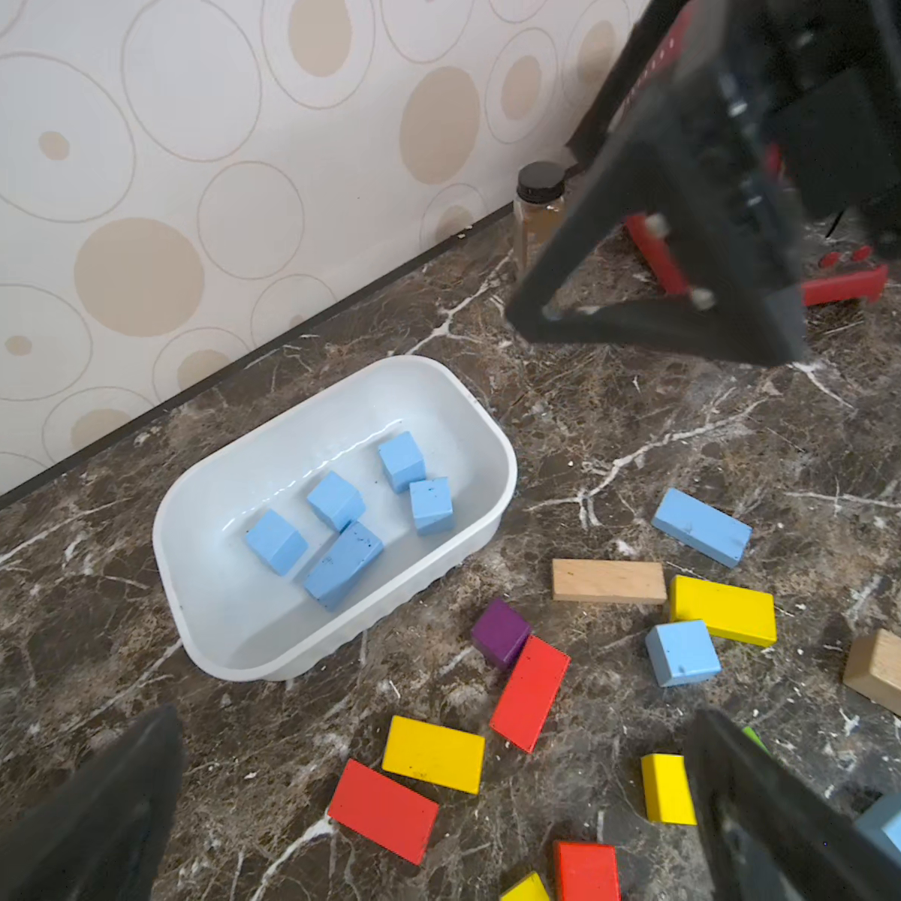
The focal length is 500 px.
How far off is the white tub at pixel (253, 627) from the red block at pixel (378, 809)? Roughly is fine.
Roughly 15 cm.

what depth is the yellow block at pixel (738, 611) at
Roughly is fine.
Roughly 33 cm.

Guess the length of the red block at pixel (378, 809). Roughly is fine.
Estimated 6 cm.

